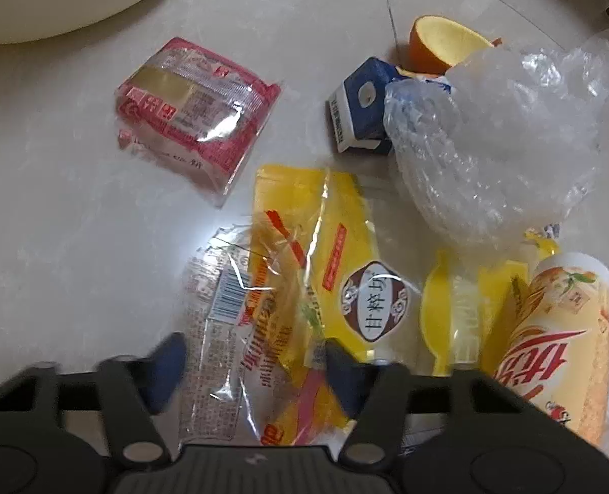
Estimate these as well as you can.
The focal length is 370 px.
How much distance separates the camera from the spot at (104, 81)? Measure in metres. The range from the camera to the spot at (104, 81) is 0.183 metres.
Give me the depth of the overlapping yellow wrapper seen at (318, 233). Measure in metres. The overlapping yellow wrapper seen at (318, 233) has a depth from the camera of 0.190 metres.
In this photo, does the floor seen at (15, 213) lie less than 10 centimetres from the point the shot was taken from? no
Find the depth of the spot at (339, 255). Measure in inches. The spot at (339, 255) sits 7.4 inches from the camera.
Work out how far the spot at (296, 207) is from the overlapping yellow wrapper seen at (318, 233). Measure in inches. The actual distance between the spot at (296, 207) and the overlapping yellow wrapper seen at (318, 233) is close to 0.7 inches.
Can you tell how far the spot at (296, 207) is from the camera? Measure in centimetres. Along the camera's viewing axis, the spot at (296, 207) is 19.5 centimetres out.
